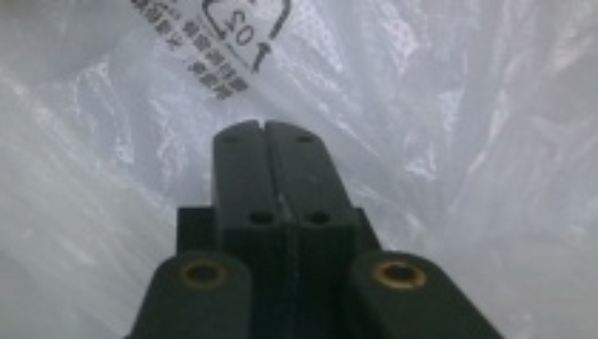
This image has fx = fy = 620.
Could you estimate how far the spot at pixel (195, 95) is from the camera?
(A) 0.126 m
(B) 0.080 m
A
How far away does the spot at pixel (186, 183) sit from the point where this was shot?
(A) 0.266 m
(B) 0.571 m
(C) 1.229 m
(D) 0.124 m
D
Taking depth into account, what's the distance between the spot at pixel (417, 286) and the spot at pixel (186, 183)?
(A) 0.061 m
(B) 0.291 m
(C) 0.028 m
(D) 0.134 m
A
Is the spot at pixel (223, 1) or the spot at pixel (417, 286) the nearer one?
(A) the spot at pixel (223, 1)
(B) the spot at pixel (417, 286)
B
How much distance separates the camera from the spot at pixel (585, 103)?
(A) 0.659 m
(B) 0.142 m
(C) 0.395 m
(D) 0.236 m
B
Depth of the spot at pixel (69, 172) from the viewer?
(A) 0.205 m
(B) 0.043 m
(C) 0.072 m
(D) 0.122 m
D
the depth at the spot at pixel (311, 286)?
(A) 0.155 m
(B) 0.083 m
B
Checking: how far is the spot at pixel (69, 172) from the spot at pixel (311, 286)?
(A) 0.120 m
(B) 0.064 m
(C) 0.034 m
B
